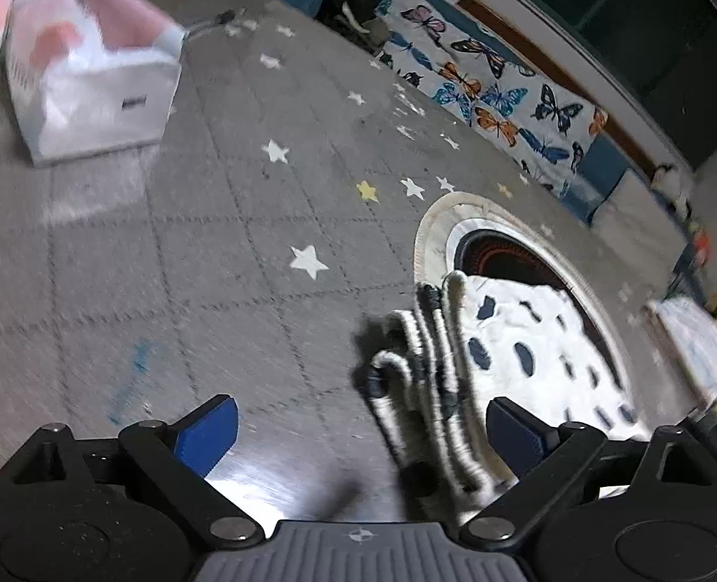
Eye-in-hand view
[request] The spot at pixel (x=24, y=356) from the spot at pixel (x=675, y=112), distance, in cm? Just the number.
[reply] 330.9
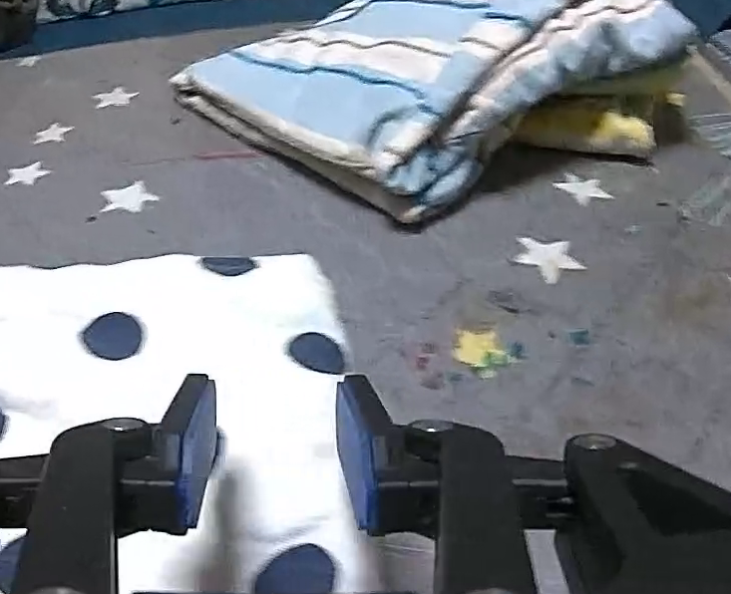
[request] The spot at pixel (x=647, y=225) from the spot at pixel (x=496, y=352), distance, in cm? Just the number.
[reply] 10.3
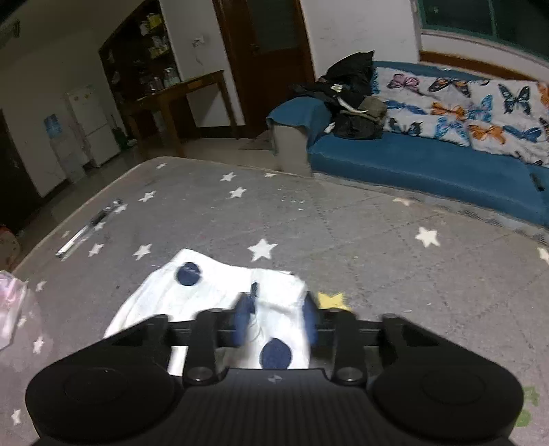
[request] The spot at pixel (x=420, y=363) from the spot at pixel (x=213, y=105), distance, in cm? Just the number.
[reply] 271.4
